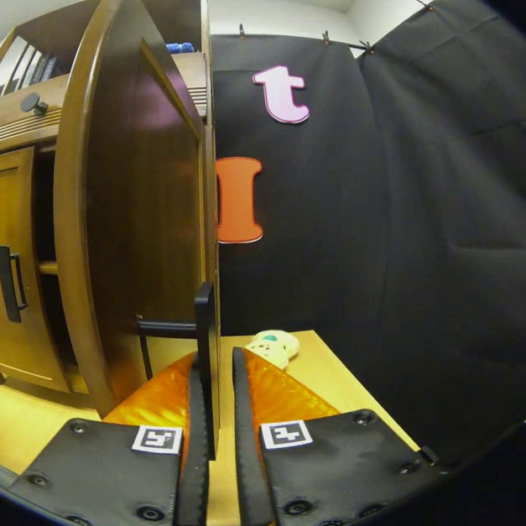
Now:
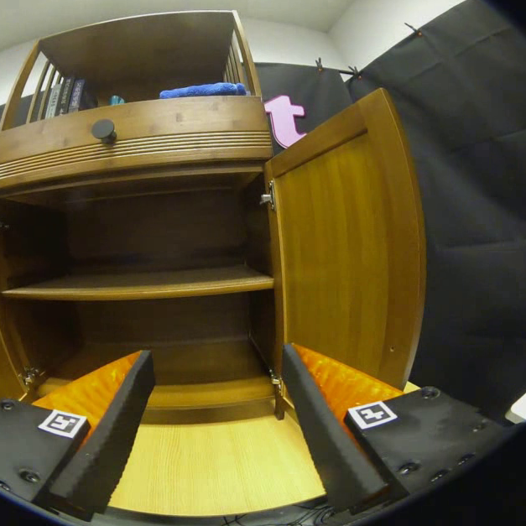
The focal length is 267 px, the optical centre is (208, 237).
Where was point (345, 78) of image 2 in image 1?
[356, 53]
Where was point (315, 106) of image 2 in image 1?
[318, 78]
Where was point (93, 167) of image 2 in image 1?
[23, 139]
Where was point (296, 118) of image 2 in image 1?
[294, 90]
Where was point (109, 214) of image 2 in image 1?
hidden
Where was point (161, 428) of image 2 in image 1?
hidden
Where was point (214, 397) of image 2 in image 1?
hidden
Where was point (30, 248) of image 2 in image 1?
out of view
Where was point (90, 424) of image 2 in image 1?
on the gripper
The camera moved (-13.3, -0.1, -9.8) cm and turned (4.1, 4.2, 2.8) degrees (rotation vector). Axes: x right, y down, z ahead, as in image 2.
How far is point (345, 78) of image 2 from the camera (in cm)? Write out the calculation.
Same point in image 1: (356, 53)
Lens distortion: too large to triangulate
Depth by eye ≈ 99.7 cm
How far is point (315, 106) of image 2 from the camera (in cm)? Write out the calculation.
Same point in image 1: (318, 78)
Lens distortion: too large to triangulate
Depth by eye ≈ 97.4 cm
